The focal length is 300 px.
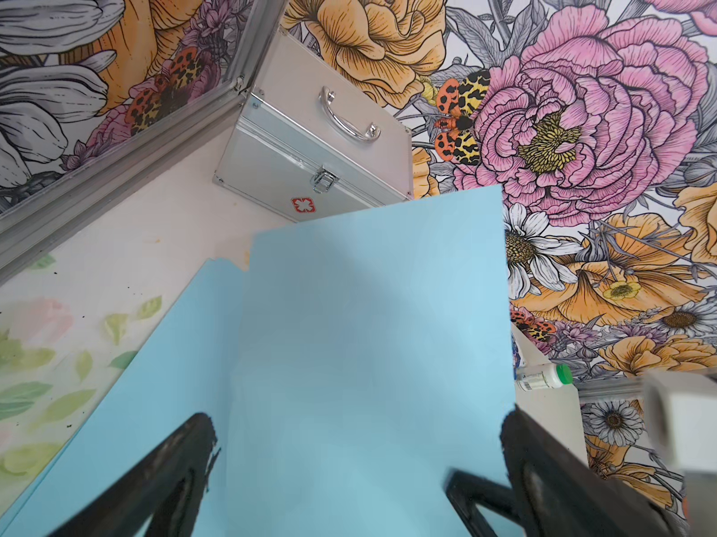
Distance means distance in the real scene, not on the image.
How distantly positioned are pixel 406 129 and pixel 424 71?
0.309ft

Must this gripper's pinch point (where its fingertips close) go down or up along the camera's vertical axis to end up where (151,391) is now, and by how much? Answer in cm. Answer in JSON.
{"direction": "down", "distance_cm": 6.8}

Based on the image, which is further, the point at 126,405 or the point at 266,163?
the point at 266,163

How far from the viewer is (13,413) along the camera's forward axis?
0.836ft

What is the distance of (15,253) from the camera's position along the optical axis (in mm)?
290

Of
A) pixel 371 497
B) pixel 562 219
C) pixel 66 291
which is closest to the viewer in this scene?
pixel 371 497

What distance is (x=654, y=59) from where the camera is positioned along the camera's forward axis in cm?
39.9

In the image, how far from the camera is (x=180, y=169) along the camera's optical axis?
413 mm

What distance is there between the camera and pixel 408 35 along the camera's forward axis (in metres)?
0.468

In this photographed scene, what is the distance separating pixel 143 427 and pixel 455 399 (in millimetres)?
299

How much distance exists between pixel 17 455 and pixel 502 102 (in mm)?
691

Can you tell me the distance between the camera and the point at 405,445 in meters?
0.194

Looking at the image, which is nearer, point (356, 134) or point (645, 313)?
point (356, 134)

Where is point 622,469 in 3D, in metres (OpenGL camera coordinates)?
(0.672, -0.479, -0.771)

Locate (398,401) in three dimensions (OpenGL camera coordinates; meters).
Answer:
(0.026, -0.082, -0.200)

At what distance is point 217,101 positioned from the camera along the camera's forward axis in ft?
1.633

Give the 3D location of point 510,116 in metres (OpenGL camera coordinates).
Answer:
(0.257, 0.241, -0.500)

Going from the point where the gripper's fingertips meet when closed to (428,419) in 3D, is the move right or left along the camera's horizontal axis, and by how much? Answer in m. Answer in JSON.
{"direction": "right", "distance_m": 0.042}

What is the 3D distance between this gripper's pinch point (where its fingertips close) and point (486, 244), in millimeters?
129

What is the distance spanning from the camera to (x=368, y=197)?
1.421ft

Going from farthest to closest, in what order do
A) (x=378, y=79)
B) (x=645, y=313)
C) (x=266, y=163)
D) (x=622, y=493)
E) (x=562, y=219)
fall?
1. (x=645, y=313)
2. (x=562, y=219)
3. (x=378, y=79)
4. (x=266, y=163)
5. (x=622, y=493)

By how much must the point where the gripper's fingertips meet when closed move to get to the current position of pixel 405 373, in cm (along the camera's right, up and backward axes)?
(3.0, -1.6, -10.3)

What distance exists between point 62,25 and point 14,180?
0.154 meters

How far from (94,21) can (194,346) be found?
0.307 metres

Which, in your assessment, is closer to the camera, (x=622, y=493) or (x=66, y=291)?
(x=622, y=493)

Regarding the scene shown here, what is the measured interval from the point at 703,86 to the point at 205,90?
2.407ft

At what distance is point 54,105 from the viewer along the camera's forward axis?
29.0 cm
